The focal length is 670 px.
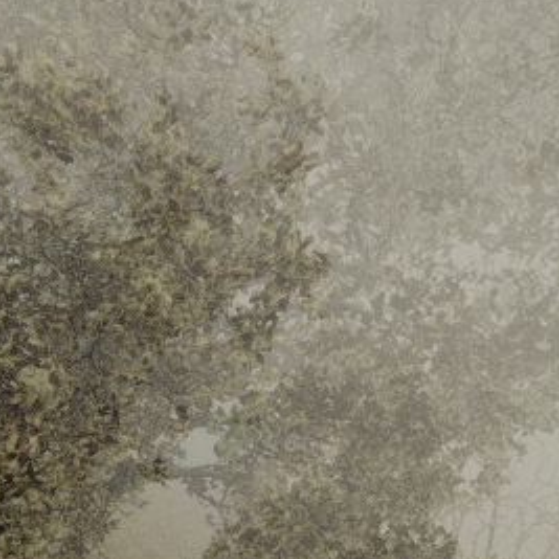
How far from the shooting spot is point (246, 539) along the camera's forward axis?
10.2 m

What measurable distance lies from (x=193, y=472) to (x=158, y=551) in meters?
6.21

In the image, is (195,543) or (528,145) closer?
(528,145)

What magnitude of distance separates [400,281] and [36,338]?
7089 millimetres

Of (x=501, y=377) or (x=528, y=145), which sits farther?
(x=501, y=377)

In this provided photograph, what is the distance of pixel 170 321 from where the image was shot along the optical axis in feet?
20.1

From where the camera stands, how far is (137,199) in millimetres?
6653

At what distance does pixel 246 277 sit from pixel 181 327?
115cm

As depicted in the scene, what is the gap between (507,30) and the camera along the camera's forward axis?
1104 cm

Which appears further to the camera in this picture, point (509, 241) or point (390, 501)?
point (509, 241)

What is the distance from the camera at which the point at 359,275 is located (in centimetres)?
1343

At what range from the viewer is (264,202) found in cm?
976

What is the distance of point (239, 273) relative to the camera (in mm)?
6862

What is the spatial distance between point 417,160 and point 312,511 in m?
6.12

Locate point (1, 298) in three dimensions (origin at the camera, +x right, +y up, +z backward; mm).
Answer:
(-2877, -229, -6803)

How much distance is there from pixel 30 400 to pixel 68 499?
4.47m

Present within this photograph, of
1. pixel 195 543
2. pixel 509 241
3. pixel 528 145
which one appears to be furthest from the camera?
pixel 195 543

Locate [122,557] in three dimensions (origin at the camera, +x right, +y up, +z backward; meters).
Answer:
(-3.87, -6.87, -15.38)

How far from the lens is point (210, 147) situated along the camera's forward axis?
36.6 feet

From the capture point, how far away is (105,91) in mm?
7040

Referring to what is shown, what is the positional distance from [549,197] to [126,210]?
24.3 feet

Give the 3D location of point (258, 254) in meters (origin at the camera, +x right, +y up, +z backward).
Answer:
(-0.24, 0.21, -7.33)

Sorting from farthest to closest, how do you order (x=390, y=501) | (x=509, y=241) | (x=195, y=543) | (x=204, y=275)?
(x=195, y=543) → (x=509, y=241) → (x=390, y=501) → (x=204, y=275)
